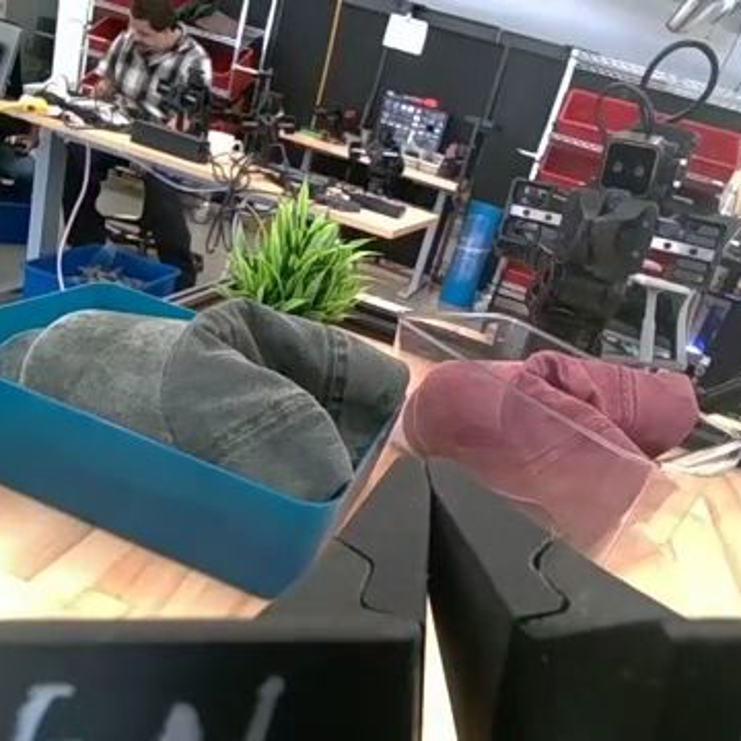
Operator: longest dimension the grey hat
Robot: about 19.7 cm
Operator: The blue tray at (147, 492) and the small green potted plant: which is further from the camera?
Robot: the small green potted plant
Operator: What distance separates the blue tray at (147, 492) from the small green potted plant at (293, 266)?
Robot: about 21.7 cm
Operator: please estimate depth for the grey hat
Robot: about 35.3 cm
